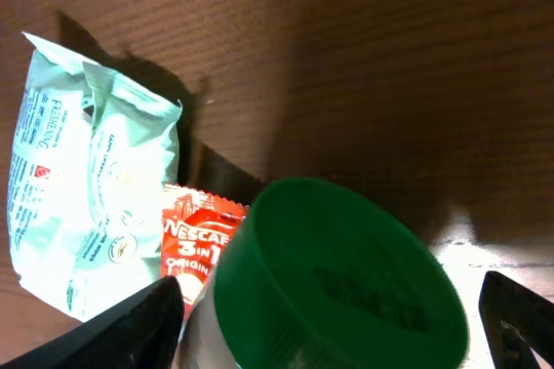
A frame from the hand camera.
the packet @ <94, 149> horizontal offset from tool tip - 89 millimetres to the left
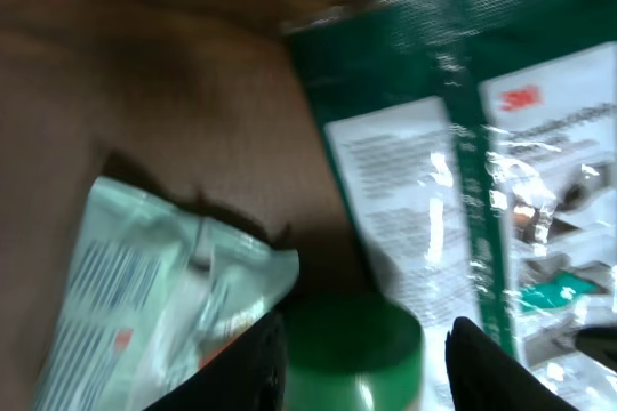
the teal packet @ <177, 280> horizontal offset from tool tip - 70 millimetres to the left
